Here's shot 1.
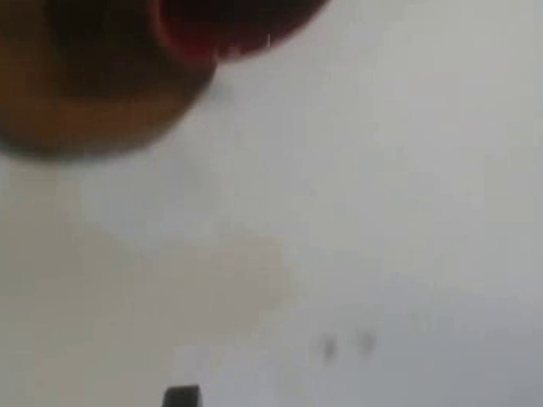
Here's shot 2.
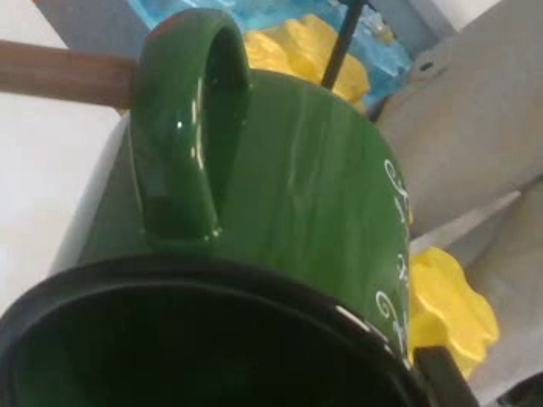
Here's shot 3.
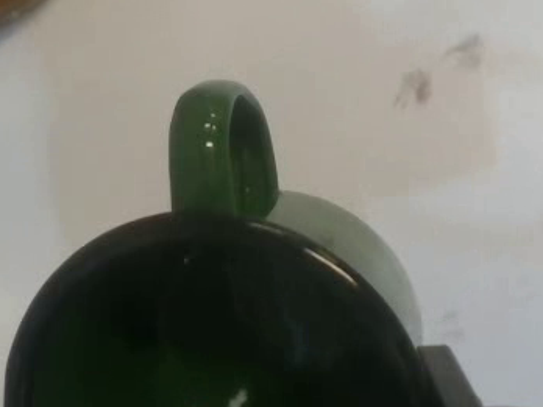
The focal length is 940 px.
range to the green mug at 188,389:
22.8 cm
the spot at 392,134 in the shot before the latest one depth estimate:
103.5 cm
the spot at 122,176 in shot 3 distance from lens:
32.6 cm
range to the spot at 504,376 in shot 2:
102.2 cm
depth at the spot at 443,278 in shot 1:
48.1 cm
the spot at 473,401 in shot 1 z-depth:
44.9 cm
